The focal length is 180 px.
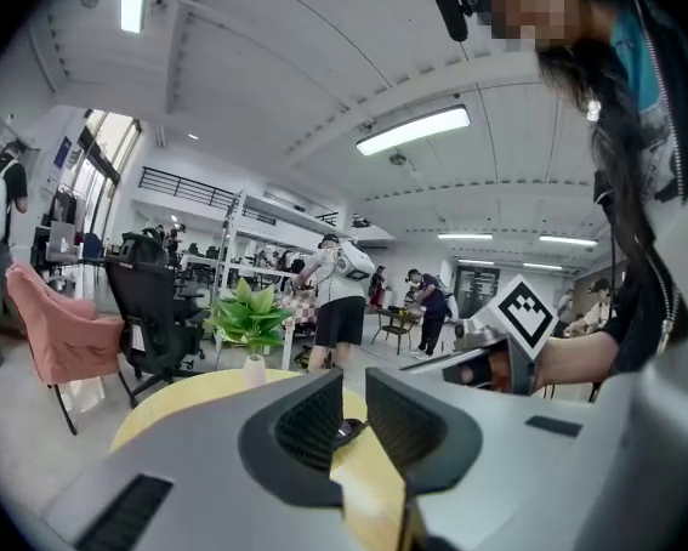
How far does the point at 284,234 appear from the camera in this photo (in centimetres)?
748.9

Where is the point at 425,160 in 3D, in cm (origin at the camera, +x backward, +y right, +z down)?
(-222.8, 113.1, -163.3)

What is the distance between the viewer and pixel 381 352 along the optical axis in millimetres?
2828

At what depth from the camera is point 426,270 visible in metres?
5.329

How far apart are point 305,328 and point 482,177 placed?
3466 mm

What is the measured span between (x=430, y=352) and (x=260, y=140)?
14.739 ft

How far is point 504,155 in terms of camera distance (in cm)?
158.9

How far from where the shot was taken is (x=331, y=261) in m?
1.739

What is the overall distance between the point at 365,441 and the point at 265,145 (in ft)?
11.358

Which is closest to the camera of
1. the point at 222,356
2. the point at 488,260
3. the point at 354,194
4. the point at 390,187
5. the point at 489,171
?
the point at 222,356

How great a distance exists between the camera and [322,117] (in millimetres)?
1808

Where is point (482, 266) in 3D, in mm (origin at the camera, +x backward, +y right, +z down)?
(-4727, 4158, -299)

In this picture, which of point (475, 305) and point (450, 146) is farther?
point (475, 305)

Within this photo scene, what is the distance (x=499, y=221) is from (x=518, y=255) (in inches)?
86.72

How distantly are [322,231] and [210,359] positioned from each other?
2.512m

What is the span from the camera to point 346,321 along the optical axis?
1.612 meters

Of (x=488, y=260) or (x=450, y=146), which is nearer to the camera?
(x=450, y=146)

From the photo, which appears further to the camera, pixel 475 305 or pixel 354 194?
pixel 475 305

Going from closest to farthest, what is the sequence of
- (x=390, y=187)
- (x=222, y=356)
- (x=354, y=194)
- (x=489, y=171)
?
(x=222, y=356) < (x=489, y=171) < (x=390, y=187) < (x=354, y=194)

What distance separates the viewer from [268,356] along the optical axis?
6.538ft

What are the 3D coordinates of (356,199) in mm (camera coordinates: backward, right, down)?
(-3810, 254, -1644)

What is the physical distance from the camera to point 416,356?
2853 mm

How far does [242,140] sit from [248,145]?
12.7 centimetres
